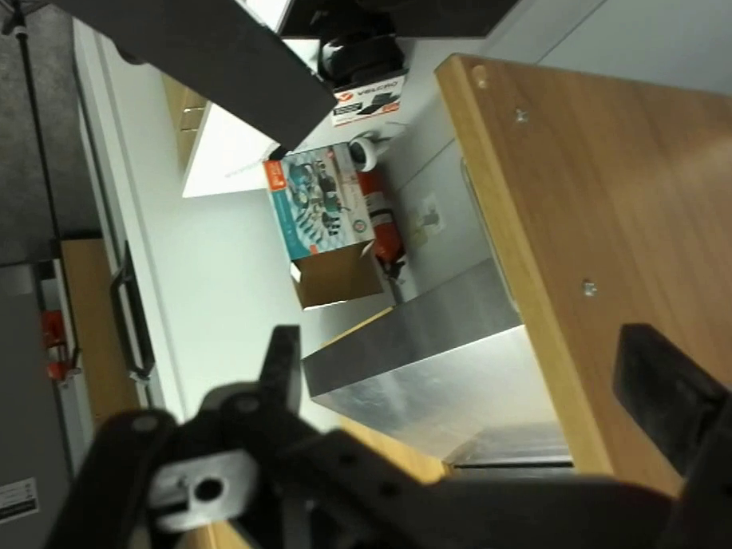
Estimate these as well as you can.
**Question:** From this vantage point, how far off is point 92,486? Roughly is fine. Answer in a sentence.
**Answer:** I'd say 0.1 m.

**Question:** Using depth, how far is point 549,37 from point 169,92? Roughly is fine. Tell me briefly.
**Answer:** About 1.1 m.

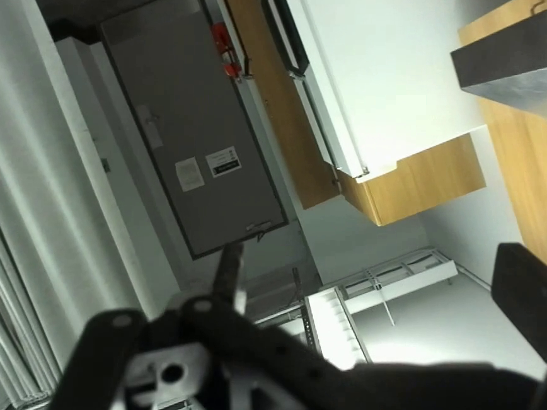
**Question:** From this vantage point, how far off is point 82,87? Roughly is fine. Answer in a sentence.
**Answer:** I'd say 3.8 m.

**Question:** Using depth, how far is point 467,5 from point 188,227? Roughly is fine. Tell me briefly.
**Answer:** About 3.2 m.

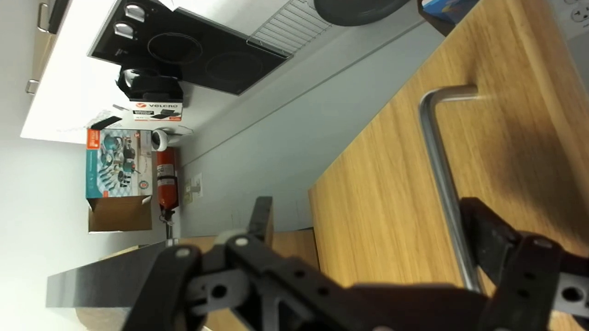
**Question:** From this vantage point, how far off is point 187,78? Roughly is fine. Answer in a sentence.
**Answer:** I'd say 1.1 m.

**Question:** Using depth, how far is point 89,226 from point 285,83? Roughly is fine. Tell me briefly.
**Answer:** About 0.9 m.

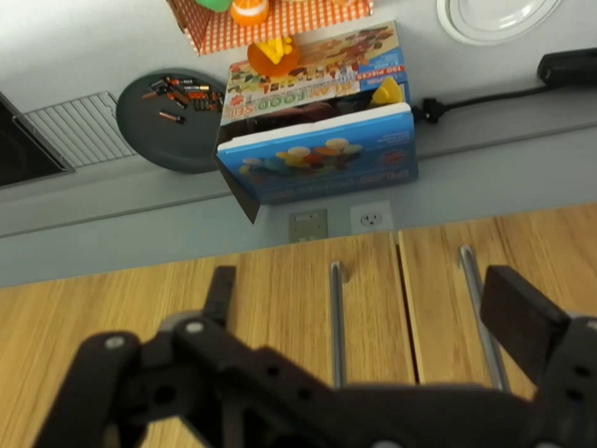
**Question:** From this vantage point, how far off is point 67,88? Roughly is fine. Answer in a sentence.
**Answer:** I'd say 0.8 m.

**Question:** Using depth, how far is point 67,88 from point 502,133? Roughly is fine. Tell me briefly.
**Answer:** About 0.8 m.

